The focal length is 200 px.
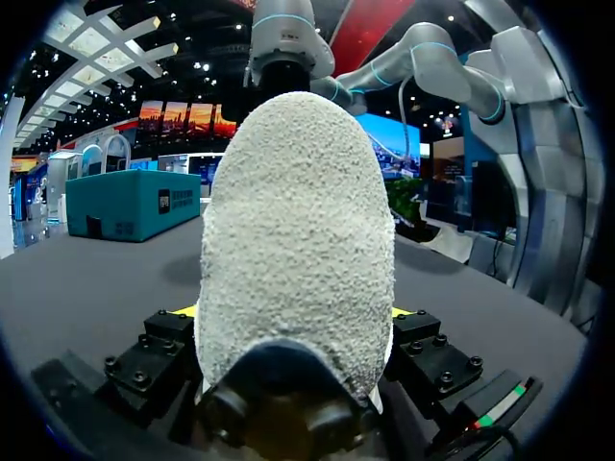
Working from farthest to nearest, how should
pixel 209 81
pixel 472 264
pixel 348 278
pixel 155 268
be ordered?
pixel 209 81
pixel 472 264
pixel 155 268
pixel 348 278

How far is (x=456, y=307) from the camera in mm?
159

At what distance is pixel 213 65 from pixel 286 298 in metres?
5.921

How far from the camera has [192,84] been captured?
4129 millimetres

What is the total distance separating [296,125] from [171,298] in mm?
188

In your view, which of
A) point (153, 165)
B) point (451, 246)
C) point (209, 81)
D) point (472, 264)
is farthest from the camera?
point (153, 165)

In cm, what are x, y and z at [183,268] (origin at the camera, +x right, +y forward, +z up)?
(-15.2, 22.9, -5.0)

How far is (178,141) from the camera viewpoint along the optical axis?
471.8 centimetres

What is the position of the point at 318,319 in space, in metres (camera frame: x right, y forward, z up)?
(0.005, 0.048, -0.023)

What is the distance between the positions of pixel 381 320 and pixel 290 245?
0.115 feet

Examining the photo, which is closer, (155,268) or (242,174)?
(242,174)

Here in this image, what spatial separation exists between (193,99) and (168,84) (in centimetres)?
102.8

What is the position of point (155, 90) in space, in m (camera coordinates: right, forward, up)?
(-4.328, 3.774, 4.147)

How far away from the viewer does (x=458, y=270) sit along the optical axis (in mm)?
262

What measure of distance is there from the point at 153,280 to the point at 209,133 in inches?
241.91

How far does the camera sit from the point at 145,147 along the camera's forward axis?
4346mm

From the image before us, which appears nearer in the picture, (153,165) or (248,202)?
(248,202)

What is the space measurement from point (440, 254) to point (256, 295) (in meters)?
0.435

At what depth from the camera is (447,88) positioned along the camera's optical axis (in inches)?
10.99

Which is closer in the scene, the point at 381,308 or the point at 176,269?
the point at 381,308

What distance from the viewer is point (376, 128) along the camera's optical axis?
2.263m

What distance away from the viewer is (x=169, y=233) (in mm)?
385

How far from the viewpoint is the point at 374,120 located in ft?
7.360
